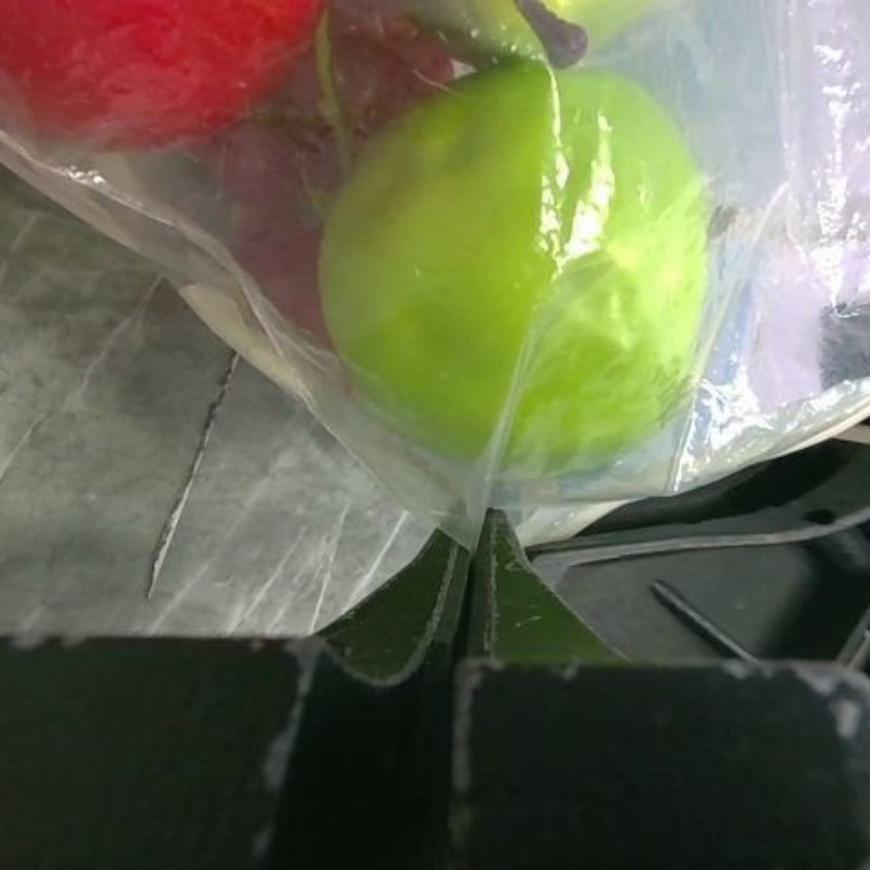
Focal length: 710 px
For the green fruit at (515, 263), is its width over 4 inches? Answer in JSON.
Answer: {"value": false}
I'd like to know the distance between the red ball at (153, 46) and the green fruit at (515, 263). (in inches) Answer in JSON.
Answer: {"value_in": 2.5}
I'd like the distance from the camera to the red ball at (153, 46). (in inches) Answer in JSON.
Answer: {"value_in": 4.1}
